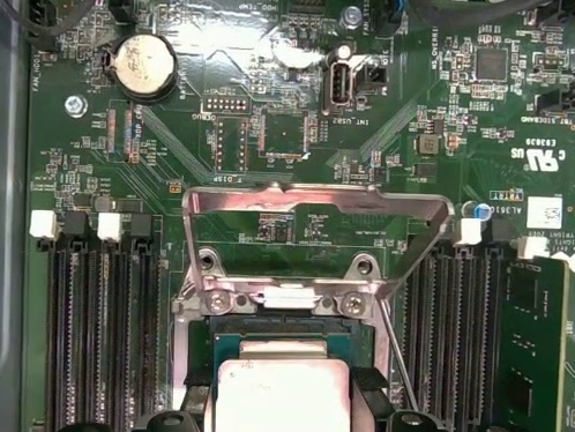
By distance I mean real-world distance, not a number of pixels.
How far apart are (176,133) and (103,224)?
41 mm

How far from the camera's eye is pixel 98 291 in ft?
0.504

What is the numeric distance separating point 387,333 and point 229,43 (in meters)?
0.117

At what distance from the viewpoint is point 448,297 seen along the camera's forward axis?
0.167 meters

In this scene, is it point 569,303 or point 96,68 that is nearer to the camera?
point 96,68

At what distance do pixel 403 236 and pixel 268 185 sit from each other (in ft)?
0.173

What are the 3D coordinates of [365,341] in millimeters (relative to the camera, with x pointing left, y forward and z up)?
(-28, 165, -45)

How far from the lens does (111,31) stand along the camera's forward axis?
0.154 m

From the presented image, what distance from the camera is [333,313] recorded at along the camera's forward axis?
6.42 inches

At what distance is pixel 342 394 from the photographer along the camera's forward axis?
14.4 centimetres

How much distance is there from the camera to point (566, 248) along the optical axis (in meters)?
0.175

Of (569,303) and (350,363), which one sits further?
(569,303)

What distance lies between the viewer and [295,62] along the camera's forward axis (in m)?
0.161

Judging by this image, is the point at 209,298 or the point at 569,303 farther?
the point at 569,303

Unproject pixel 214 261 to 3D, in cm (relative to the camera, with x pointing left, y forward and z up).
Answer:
(2.6, 16.0, -1.6)

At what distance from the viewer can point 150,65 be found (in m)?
0.150

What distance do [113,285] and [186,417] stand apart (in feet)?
0.211

